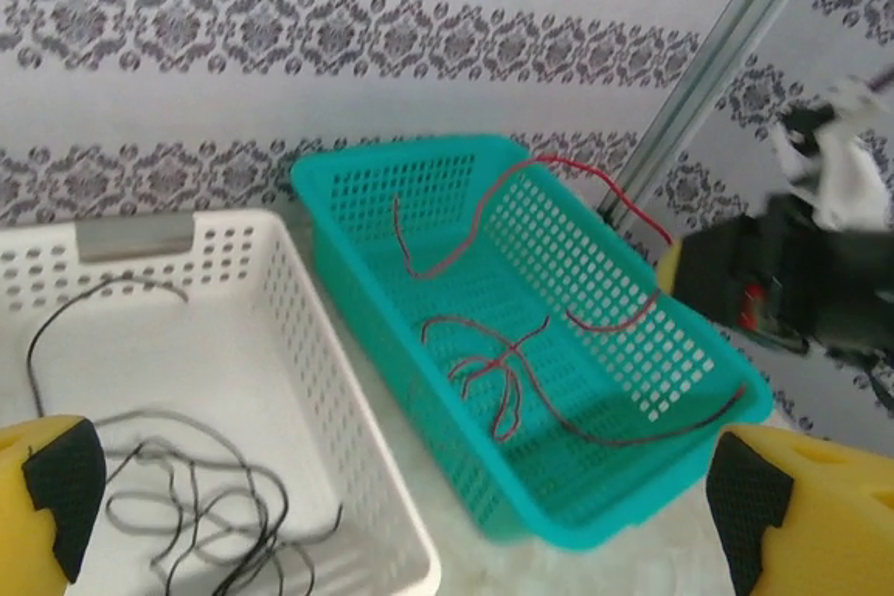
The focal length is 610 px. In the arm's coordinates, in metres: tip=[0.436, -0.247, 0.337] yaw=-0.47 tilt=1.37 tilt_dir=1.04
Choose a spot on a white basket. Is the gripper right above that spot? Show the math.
White basket: at (246, 359)
Where the gripper would land: below the image
Gap right in the image: about -0.028 m
Gap up in the image: about 0.254 m
Image right, in the arm's axes = (cos(yaw), sin(yaw)) = (cos(-0.47), sin(-0.47)) = (0.892, -0.453)
Image up, in the arm's axes = (-sin(yaw), cos(yaw)) = (0.453, 0.892)
Move = gap right * image right + gap up * image up = -0.028 * (0.892, -0.453) + 0.254 * (0.453, 0.892) = (0.090, 0.239) m
Target = tip + move = (0.436, -0.247) + (0.090, 0.239) = (0.526, -0.008) m
Distance to move = sqrt(0.090^2 + 0.239^2) = 0.255 m
Lined up (within 0.02 m)? 0.255 >= 0.02, so no
